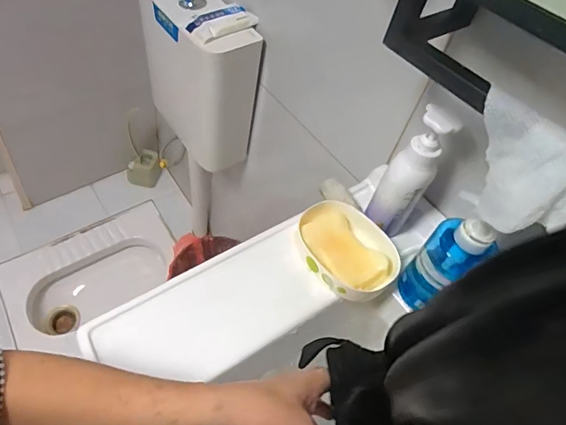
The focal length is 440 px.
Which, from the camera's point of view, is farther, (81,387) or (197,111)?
(197,111)

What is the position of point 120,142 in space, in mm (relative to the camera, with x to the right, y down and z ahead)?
(-633, -273, 1632)

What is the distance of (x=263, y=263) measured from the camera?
1.984ft

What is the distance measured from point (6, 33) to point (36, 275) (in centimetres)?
79.5

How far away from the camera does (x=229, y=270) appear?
1.931ft

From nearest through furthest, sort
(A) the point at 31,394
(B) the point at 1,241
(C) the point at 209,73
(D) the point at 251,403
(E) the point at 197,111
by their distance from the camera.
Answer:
(A) the point at 31,394 → (D) the point at 251,403 → (C) the point at 209,73 → (E) the point at 197,111 → (B) the point at 1,241

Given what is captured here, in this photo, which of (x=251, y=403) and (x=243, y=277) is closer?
(x=251, y=403)

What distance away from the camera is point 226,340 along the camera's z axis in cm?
54.4

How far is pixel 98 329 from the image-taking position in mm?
516

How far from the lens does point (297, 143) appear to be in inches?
57.94

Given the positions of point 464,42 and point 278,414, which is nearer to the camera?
point 278,414

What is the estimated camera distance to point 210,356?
0.53m

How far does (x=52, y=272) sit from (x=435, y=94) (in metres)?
1.37

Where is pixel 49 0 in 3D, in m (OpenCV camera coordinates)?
(-0.665, -0.600, 1.121)

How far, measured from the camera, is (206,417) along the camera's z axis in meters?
0.37

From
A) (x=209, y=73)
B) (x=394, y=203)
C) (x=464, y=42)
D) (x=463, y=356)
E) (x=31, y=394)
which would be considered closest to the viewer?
(x=463, y=356)

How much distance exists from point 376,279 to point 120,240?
4.145ft

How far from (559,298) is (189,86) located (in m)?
0.95

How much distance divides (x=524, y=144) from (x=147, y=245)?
148.5 centimetres

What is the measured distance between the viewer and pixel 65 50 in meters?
1.30

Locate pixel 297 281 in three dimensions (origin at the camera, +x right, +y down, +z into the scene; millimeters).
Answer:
(15, 86, 600)

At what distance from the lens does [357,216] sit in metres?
0.64

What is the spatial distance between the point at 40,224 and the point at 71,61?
2.462ft
